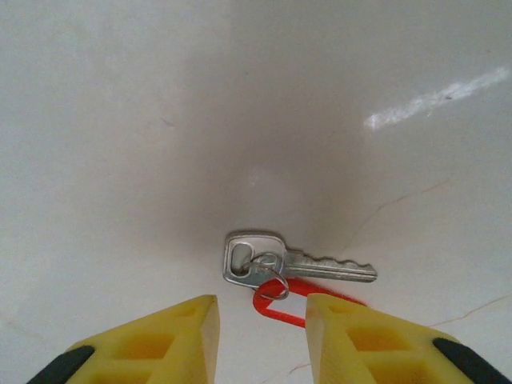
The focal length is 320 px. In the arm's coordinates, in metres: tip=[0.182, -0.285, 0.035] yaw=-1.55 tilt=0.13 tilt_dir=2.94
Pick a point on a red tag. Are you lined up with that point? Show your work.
Red tag: pixel (261, 304)
Going straight down, the gripper lands at: (262, 267)
Offset right in the image ≈ 0.000 m
Offset up in the image ≈ -0.020 m
Image right, in the arm's axes = (cos(yaw), sin(yaw)) = (cos(-1.55), sin(-1.55)) = (0.021, -1.000)
Image up, in the arm's axes = (-sin(yaw), cos(yaw)) = (1.000, 0.021)
Move = offset right × image right + offset up × image up = 0.000 × (0.021, -1.000) + (-0.020) × (1.000, 0.021) = (-0.020, 0.000) m
Target = tip + move = (0.182, -0.285) + (-0.020, 0.000) = (0.162, -0.285) m
Length of the move = √((-0.020)² + 0.000²) = 0.02000 m
Lined up (within 0.02 m)? 0.02000 ≥ 0.02, so no
